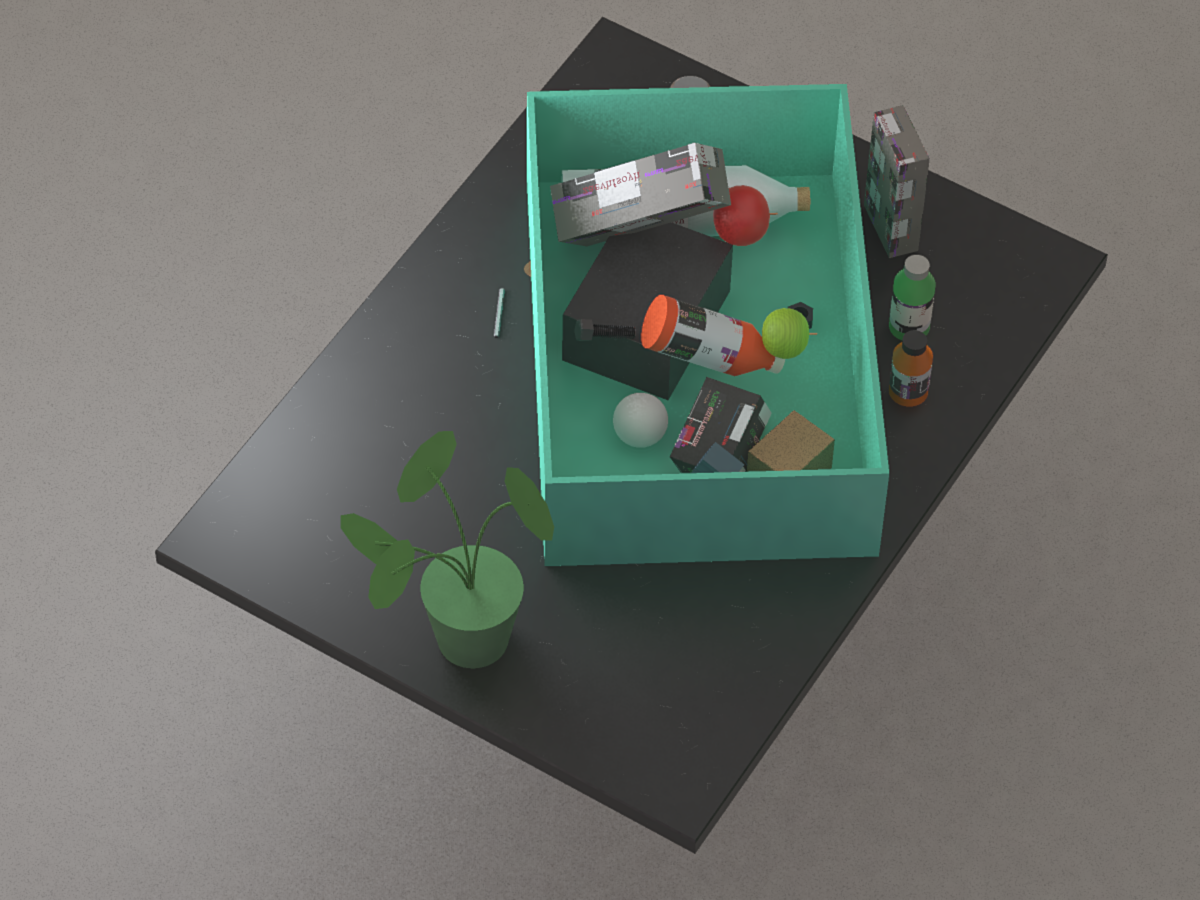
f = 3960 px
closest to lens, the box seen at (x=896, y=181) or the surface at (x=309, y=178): the box seen at (x=896, y=181)
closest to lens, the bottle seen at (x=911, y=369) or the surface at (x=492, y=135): the bottle seen at (x=911, y=369)
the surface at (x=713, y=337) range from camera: 15.6 ft
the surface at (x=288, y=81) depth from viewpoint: 19.8 ft
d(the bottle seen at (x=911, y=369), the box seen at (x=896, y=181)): 0.8 ft
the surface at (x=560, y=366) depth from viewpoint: 16.1 ft
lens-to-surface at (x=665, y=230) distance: 16.1 ft
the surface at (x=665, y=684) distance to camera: 15.2 ft
